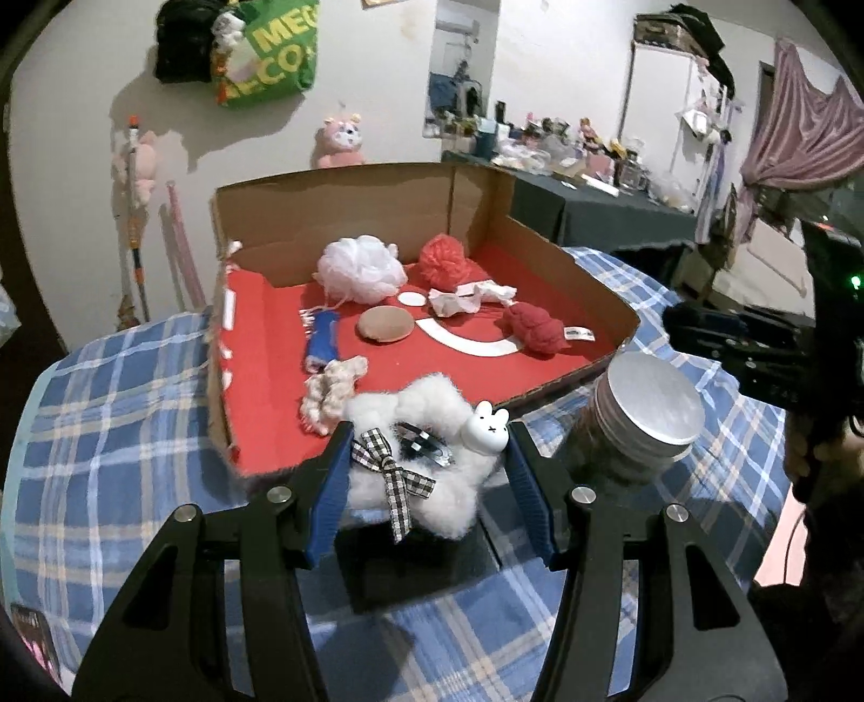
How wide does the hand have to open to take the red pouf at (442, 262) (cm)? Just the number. 6.0
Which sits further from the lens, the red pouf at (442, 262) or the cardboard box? red pouf
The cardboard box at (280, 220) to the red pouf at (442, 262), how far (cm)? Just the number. 19.1
